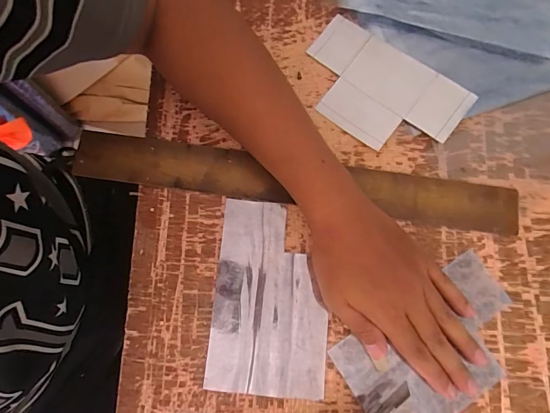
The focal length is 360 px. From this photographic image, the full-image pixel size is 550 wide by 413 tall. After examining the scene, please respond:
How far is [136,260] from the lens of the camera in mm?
333

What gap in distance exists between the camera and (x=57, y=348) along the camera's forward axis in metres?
0.387

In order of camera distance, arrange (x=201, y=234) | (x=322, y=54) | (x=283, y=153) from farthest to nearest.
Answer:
(x=322, y=54) → (x=201, y=234) → (x=283, y=153)

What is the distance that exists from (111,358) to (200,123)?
371 mm

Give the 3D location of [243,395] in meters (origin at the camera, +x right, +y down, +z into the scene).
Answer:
(-0.028, 0.166, 0.314)

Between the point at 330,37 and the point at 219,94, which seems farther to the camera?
the point at 330,37

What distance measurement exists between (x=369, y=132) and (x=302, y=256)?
0.143 m

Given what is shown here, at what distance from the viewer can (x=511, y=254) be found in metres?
0.360

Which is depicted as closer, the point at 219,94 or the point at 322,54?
the point at 219,94

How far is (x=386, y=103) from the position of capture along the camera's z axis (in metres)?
0.374

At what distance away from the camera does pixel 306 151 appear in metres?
0.296

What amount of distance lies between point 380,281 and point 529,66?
0.289m

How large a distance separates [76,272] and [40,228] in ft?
0.340

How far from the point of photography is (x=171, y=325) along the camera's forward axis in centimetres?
32.3

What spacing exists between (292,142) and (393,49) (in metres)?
0.184

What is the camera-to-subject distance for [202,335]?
32.3 cm

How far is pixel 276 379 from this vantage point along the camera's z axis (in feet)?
1.041

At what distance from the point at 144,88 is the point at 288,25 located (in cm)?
95.4

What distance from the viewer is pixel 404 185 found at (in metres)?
0.363

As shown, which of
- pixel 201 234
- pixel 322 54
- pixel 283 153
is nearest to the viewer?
pixel 283 153

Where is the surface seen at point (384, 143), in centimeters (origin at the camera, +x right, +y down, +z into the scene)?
(10.9, -6.4, 36.9)

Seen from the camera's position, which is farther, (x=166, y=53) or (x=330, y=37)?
(x=330, y=37)

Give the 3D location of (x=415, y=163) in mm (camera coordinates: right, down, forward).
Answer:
(141, -44, 373)
